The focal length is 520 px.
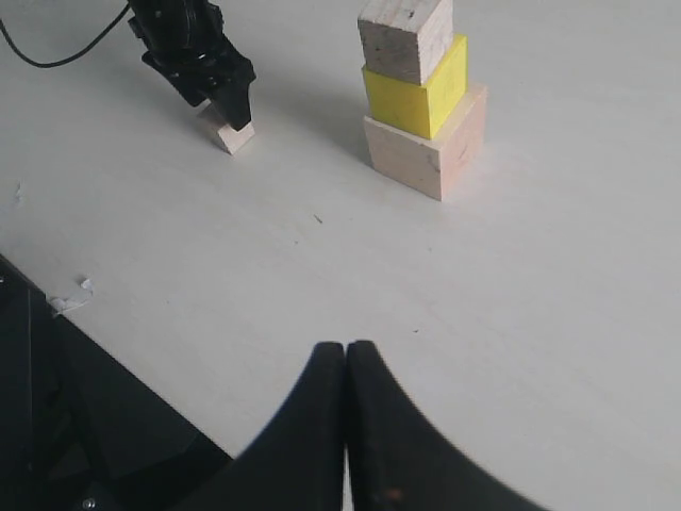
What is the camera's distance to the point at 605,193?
46.9 cm

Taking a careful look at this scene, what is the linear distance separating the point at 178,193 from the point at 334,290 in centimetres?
21.9

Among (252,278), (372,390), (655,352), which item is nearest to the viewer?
(372,390)

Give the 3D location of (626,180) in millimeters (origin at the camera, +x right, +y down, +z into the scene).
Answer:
(256, -49, 471)

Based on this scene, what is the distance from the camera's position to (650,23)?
21.67 inches

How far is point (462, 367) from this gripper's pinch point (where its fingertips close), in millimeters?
325

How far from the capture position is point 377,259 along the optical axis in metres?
0.48

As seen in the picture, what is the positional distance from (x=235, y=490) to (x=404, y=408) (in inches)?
1.32

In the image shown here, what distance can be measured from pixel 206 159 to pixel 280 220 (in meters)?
0.13

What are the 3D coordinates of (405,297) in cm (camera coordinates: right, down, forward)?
(5.9, 5.4, 46.1)

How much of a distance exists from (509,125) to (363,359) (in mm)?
473

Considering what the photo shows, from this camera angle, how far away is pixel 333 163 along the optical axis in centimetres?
55.0

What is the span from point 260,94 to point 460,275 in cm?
32.7

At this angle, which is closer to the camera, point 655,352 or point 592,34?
point 655,352

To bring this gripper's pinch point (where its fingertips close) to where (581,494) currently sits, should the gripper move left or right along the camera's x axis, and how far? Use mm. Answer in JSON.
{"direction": "right", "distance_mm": 165}

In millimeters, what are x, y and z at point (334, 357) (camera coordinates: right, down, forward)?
(-1, 24, 105)

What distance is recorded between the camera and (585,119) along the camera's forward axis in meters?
0.51

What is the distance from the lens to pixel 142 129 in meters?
0.63

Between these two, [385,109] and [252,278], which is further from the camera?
[252,278]

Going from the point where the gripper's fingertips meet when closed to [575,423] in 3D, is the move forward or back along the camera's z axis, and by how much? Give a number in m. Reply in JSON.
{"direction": "forward", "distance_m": 0.266}

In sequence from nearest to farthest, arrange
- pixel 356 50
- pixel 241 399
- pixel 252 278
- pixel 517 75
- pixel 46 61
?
pixel 241 399 → pixel 252 278 → pixel 517 75 → pixel 356 50 → pixel 46 61

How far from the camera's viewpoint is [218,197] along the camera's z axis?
560 millimetres

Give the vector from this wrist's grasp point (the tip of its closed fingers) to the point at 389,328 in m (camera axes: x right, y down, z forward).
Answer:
(0.042, 0.046, 0.330)

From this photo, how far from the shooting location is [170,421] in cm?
45.7

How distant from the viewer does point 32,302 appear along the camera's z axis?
20.46 inches

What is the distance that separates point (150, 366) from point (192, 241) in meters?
0.13

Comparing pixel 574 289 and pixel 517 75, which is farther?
pixel 517 75
